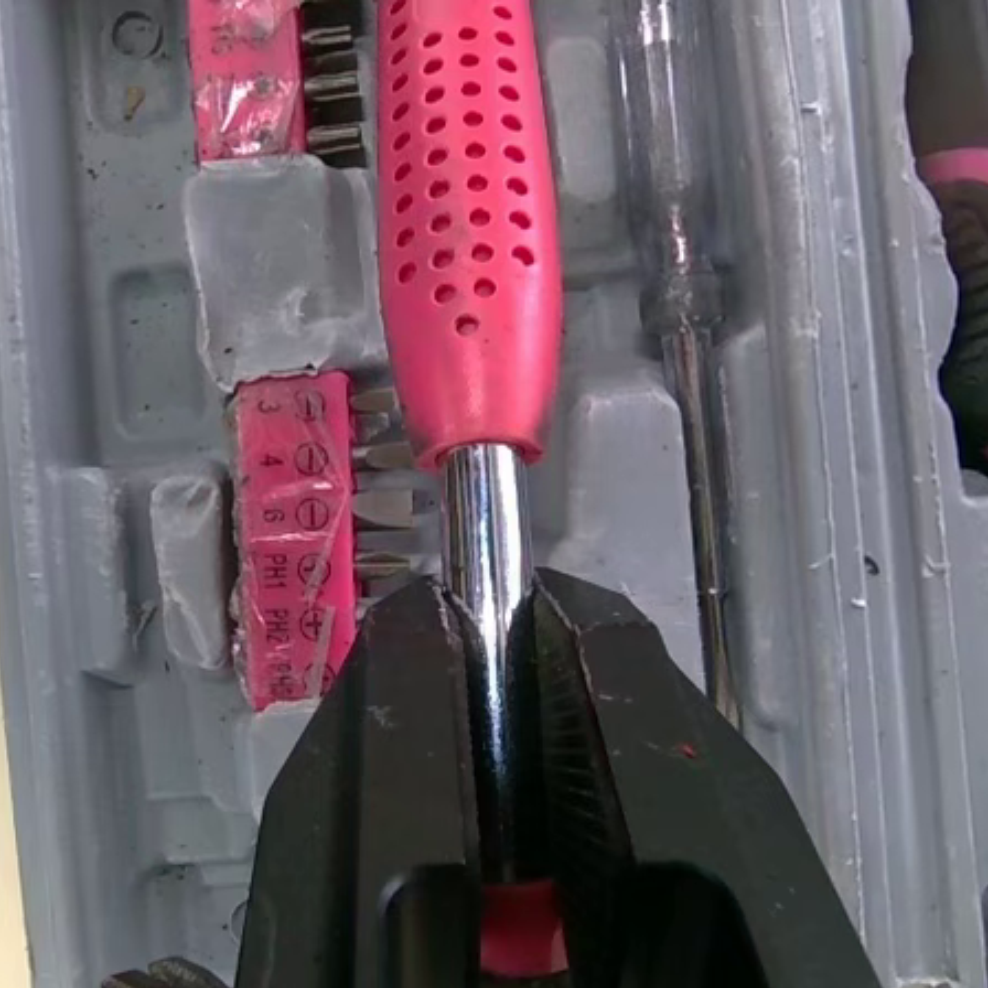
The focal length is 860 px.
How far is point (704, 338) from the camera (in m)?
0.122
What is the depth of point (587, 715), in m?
0.068
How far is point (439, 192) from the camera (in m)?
0.104
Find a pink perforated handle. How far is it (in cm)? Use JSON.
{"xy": [470, 265], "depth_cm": 9.9}
